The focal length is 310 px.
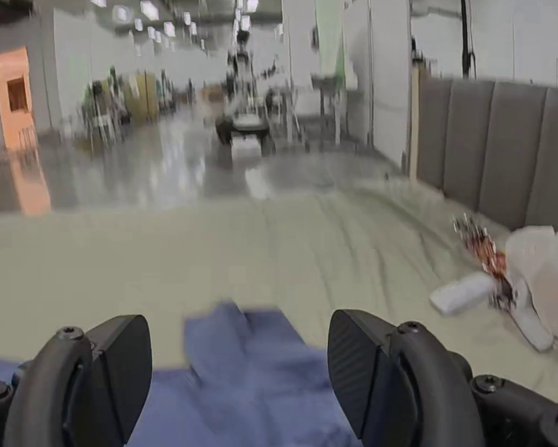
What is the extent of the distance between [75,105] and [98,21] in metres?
2.050

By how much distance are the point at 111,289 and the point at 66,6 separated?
7.915 meters

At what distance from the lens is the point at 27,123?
5077 millimetres

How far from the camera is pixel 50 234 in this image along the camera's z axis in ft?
2.332

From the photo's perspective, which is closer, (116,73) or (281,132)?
(281,132)

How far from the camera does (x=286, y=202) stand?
2.928 ft

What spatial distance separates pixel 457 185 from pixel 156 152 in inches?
156.21

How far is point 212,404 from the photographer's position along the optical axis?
32.2cm

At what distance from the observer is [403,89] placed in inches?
93.13

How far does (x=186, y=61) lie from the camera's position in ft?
19.615

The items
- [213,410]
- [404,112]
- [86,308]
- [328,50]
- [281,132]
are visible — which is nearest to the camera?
[213,410]

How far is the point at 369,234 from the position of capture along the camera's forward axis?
700 millimetres

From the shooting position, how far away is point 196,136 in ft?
15.331

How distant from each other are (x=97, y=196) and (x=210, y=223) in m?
2.311

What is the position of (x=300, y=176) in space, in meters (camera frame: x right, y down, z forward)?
(0.200, -0.416, 2.737)

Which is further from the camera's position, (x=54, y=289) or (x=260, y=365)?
(x=54, y=289)

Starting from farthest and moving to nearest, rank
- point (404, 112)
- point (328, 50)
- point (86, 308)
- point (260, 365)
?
1. point (328, 50)
2. point (404, 112)
3. point (86, 308)
4. point (260, 365)

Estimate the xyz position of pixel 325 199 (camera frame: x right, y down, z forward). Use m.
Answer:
(0.136, -0.067, 0.897)

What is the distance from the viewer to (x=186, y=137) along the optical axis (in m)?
4.716

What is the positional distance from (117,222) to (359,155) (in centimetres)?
297.2

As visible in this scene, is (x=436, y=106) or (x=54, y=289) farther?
(x=436, y=106)

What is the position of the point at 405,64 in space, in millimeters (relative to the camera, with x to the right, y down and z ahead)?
(1101, -1288, 2225)

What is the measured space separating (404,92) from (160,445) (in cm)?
276.0
